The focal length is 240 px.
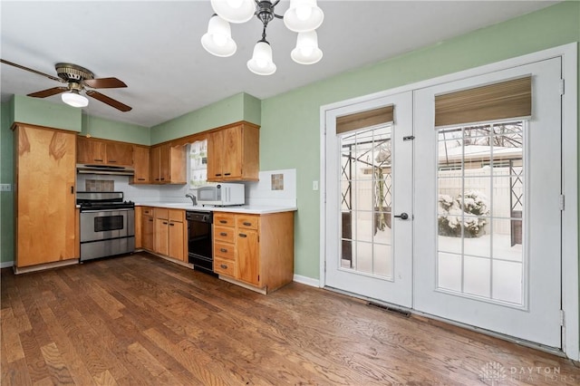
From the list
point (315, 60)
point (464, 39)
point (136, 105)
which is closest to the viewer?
point (315, 60)

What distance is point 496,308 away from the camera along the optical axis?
193cm

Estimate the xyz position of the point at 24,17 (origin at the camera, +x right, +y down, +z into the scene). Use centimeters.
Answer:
(-201, -133, 184)

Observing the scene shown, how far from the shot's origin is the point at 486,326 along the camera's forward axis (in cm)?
196

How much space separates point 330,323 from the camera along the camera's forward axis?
2.11 m

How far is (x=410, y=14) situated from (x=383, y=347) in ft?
8.20

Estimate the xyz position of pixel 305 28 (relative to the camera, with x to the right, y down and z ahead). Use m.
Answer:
(0.08, -0.86, 1.27)

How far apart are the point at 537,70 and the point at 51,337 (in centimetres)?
420

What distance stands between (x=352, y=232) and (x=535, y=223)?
1460mm

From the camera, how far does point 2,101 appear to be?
3.57 m

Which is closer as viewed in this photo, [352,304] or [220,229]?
[352,304]

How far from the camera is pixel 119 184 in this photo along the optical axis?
4797 millimetres

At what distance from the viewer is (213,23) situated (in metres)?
1.39

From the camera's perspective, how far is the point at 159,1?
1.69 meters

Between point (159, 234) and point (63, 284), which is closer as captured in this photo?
point (63, 284)

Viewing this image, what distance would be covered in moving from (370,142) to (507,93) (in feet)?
3.62

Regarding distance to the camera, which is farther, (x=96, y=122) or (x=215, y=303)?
(x=96, y=122)

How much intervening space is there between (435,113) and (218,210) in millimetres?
2565

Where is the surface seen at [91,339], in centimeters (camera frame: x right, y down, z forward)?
(-153, 112, 187)

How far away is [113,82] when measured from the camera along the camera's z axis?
2408 mm

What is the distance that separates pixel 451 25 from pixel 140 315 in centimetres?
365

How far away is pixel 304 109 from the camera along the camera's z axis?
3.03 m

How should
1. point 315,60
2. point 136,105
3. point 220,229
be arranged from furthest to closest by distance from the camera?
point 136,105, point 220,229, point 315,60
